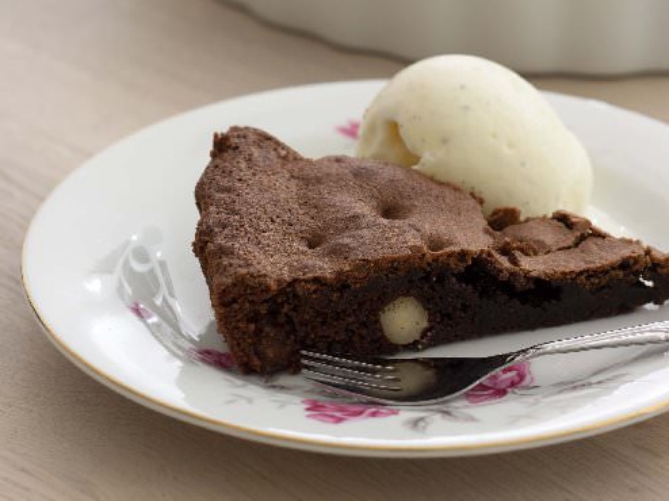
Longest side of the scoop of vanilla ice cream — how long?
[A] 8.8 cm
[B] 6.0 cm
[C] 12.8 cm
[B] 6.0 cm
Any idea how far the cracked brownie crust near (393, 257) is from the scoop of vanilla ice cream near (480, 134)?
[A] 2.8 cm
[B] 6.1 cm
[B] 6.1 cm
